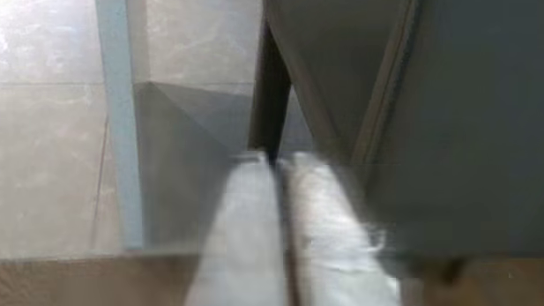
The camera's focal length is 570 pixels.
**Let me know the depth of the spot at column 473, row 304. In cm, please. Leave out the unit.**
103.9

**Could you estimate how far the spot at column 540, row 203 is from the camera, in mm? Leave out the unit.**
348

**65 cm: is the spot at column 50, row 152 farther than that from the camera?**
Yes.

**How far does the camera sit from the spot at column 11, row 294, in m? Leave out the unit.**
0.918

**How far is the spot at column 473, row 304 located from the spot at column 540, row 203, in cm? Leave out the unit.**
76.0

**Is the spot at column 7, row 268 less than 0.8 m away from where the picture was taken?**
No.

